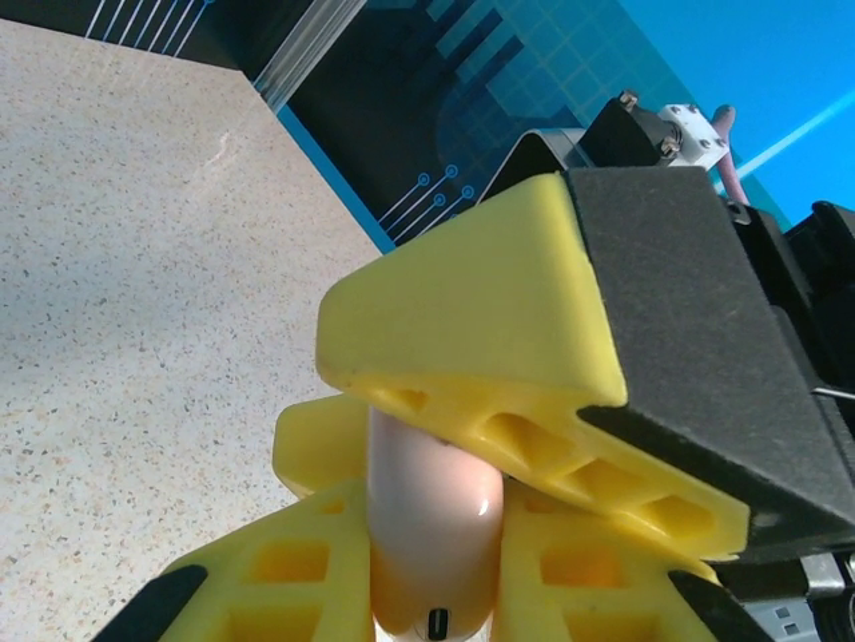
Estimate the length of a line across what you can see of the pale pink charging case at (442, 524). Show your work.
Actual size ~ 1.8 cm
Endpoints: (368, 524), (501, 524)
Size in pixels = 501 - 368 = 133 px
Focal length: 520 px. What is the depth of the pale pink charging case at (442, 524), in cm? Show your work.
Distance from the camera = focal length * actual size / size in pixels = 520 * 1.8 / 133 = 7.0 cm
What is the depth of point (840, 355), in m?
0.08
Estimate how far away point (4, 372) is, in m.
0.30
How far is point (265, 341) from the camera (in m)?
0.46
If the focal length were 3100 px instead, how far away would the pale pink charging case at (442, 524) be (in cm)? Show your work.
Distance from the camera = focal length * actual size / size in pixels = 3100 * 1.8 / 133 = 42.0 cm
